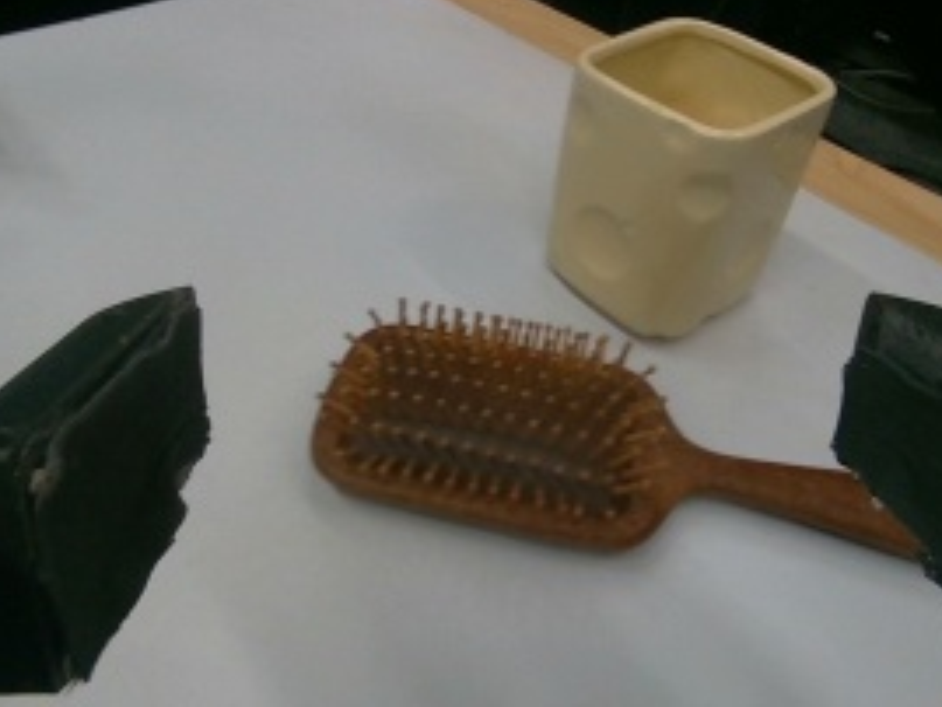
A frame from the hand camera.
If I'm looking into the lens and want the hairbrush moved next to the cup, do I move it to my right or left?
A. left
B. right
A. left
If I drag the cup straight away from the hairbrush, which way does it move in the image, left or right?
A. left
B. right
B. right
